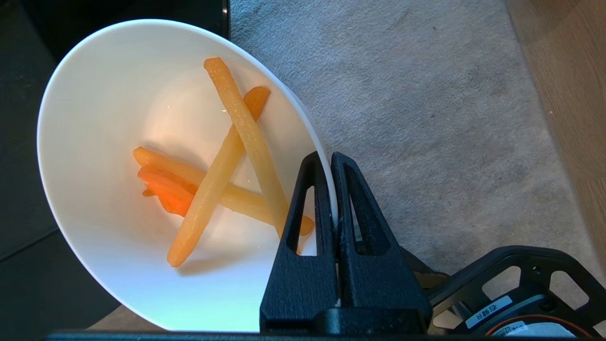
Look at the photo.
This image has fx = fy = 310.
What's the depth of the surface at column 29, row 182 in this frame?
=> About 36.9 centimetres
Depth ordering question: the surface at column 573, row 229 in front of the surface at column 47, row 235 relative to the camera?
=> No
State how much farther from the camera the surface at column 440, row 101 is than the surface at column 78, row 281.
=> About 32.4 centimetres
How far from the surface at column 440, row 101 is the surface at column 78, row 281?
=> About 76.5 centimetres
Please tell me the depth of the surface at column 25, row 37 as seen from the camera.
=> About 32.9 centimetres
what depth is the surface at column 414, row 63 at
=> About 70.6 centimetres
